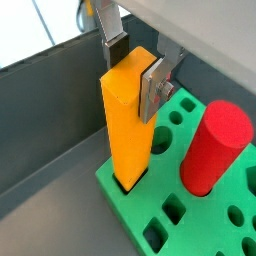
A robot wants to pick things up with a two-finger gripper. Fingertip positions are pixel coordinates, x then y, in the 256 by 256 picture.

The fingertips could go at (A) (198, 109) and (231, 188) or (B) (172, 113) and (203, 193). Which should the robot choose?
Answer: A

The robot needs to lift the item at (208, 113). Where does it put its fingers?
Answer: [[190, 121], [244, 168]]

